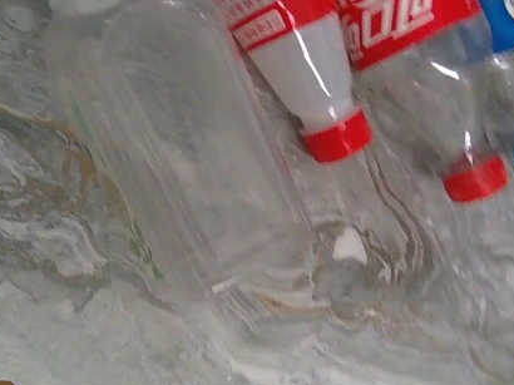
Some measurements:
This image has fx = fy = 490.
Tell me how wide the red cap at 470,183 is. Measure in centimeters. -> 2 centimetres
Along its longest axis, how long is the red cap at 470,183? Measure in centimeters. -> 3 centimetres
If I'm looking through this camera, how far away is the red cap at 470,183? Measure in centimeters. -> 24 centimetres
